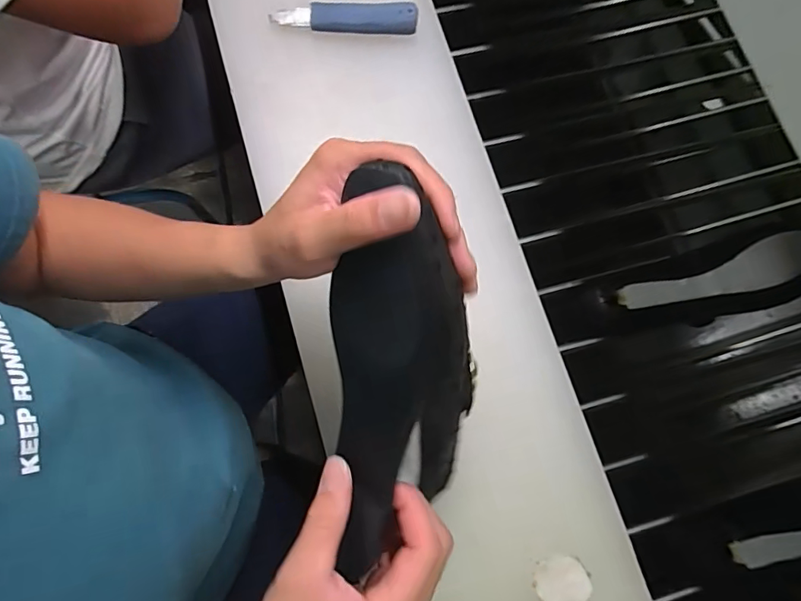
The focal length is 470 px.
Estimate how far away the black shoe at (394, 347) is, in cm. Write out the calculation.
Edges: (361, 165), (372, 576)
Physical size across the view ≈ 25.9 cm
Size in pixels = sqrt((372 - 361)^2 + (576 - 165)^2) = 411 px
Distance from the camera = focal length * physical size / size in pixels = 470 * 25.9 / 411 = 29.6 cm
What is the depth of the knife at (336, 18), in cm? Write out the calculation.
Edges: (270, 18), (418, 18)
Physical size across the view ≈ 15.9 cm
Size in pixels = 418 - 270 = 148 px
Distance from the camera = focal length * physical size / size in pixels = 470 * 15.9 / 148 = 50.5 cm
